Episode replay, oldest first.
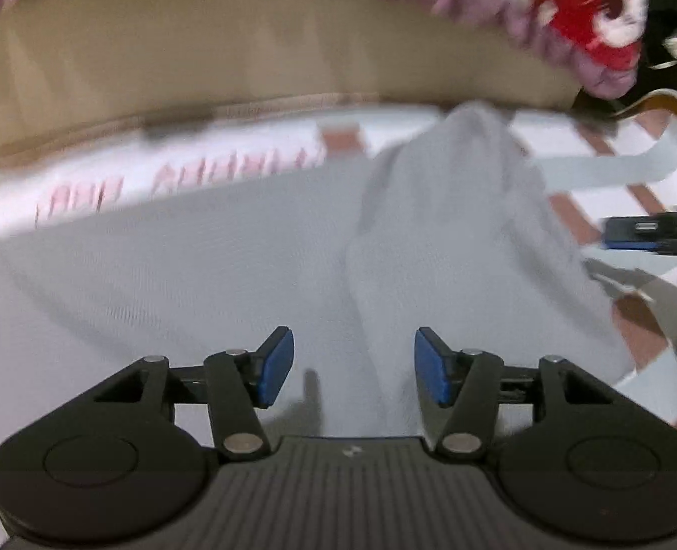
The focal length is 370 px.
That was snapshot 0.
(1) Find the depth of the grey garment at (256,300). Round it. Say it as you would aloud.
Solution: Twenty-two centimetres
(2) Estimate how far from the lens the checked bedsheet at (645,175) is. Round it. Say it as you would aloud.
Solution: Thirty-nine centimetres
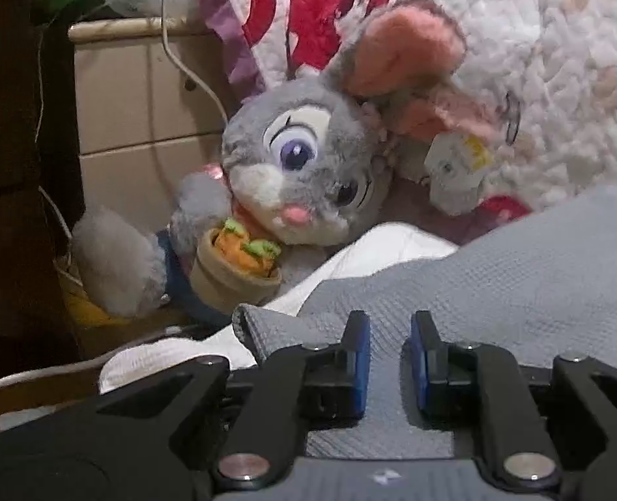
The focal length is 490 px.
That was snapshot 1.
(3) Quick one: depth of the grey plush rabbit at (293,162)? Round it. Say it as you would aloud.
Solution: Fifty-one centimetres
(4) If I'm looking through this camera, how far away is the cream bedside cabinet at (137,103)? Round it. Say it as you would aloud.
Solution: Sixty-two centimetres
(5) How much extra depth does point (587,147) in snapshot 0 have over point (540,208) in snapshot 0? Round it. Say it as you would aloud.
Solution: Ten centimetres
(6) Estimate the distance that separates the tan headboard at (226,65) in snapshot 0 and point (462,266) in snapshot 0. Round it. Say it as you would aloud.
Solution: Thirty-one centimetres
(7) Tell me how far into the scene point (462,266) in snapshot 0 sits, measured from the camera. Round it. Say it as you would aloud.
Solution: Twenty-four centimetres
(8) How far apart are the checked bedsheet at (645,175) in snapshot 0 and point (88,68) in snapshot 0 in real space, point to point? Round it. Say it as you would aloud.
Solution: Seventy-two centimetres
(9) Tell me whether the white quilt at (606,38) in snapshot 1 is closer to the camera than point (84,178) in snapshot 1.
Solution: Yes
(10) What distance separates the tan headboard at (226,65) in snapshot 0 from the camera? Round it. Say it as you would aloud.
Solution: Thirty-four centimetres
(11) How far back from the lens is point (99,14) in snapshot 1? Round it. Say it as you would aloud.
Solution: Fifty-six centimetres
